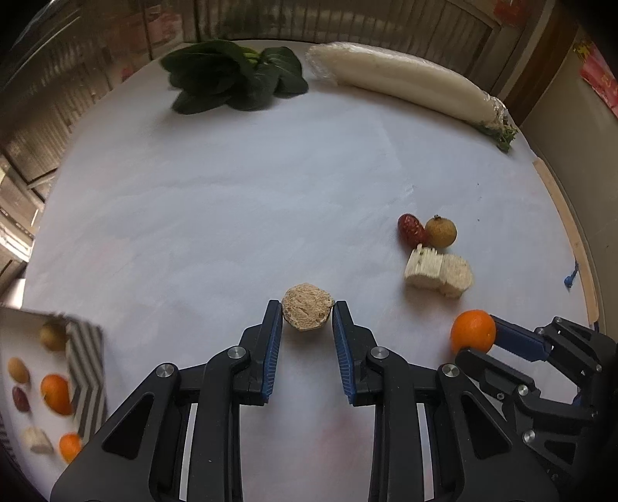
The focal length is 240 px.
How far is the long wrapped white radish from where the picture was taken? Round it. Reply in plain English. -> The long wrapped white radish sits 22 cm from the camera.
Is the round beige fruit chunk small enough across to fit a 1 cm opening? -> no
